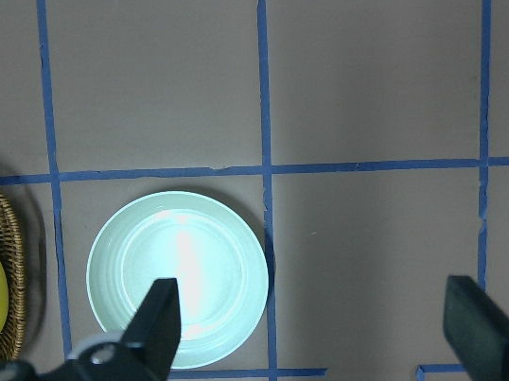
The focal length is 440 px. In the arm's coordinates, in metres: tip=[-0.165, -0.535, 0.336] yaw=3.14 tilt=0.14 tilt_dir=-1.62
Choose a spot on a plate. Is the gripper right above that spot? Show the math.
Plate: pixel (182, 235)
Going straight down, the gripper lands at: (295, 197)
Error right in the image ≈ -0.126 m
Error up in the image ≈ -0.040 m
Image right, in the arm's axes = (cos(yaw), sin(yaw)) = (cos(3.14), sin(3.14)) = (-1.000, 0.002)
Image up, in the arm's axes = (-sin(yaw), cos(yaw)) = (-0.002, -1.000)
Move = error right × image right + error up × image up = -0.126 × (-1.000, 0.002) + (-0.040) × (-0.002, -1.000) = (0.126, 0.040) m
Goal = tip + move = (-0.165, -0.535) + (0.126, 0.040) = (-0.039, -0.495) m
Length of the move = √(0.126² + 0.040²) = 0.132 m
Lined up (within 0.02 m)? 0.132 ≥ 0.02, so no
